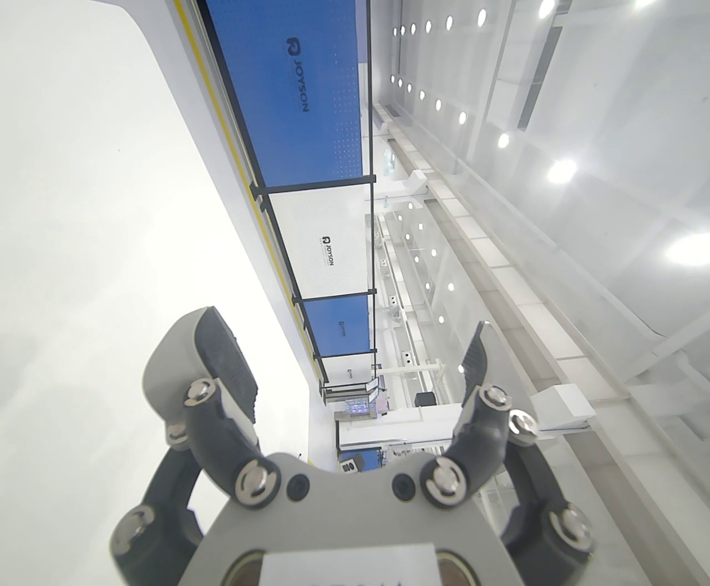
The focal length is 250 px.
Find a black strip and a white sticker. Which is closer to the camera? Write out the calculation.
Black strip: pixel (363, 180), depth ~ 209.5 cm
White sticker: pixel (397, 564), depth ~ 4.5 cm
Compare the depths: 4.5 < 209.5
Closer to the camera: white sticker
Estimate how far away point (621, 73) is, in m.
2.194
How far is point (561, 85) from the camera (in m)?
2.785
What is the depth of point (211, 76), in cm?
158.3
